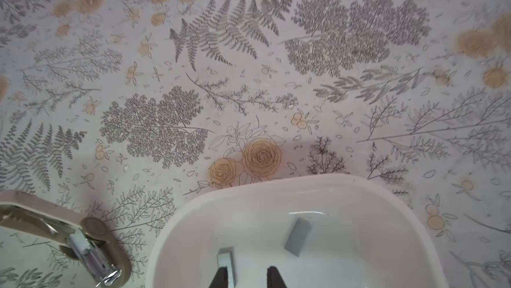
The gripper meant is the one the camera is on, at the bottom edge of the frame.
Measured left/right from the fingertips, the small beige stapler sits 15 cm left.
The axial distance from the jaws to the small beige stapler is 7 cm.
